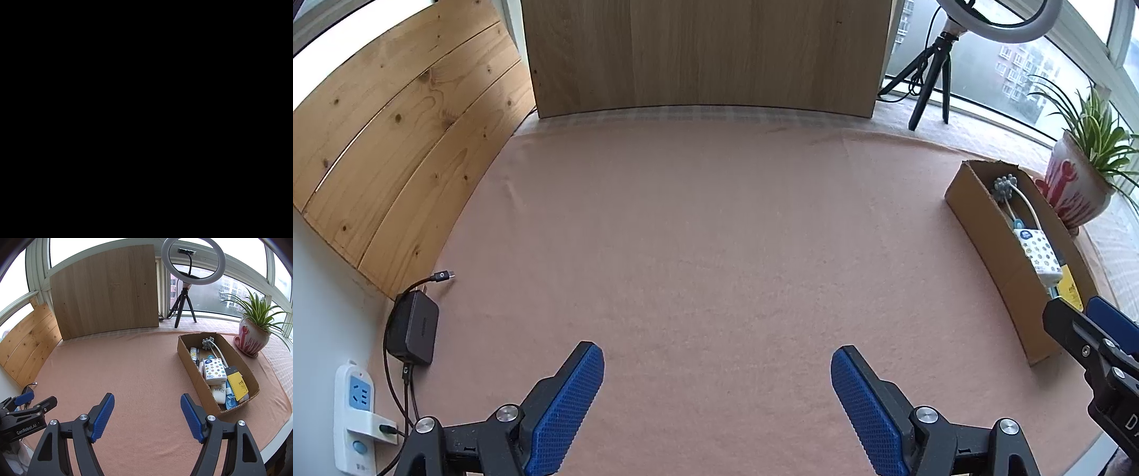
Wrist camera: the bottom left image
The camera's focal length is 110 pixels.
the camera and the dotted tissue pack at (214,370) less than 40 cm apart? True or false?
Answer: true
